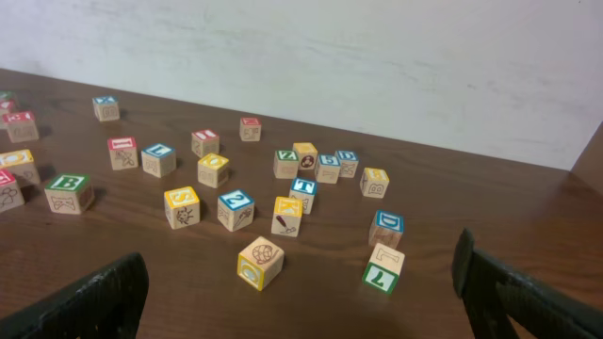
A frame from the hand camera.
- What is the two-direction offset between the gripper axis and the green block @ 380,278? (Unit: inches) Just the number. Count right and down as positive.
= [3.0, 5.8]
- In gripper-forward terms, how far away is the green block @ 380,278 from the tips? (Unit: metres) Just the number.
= 0.152
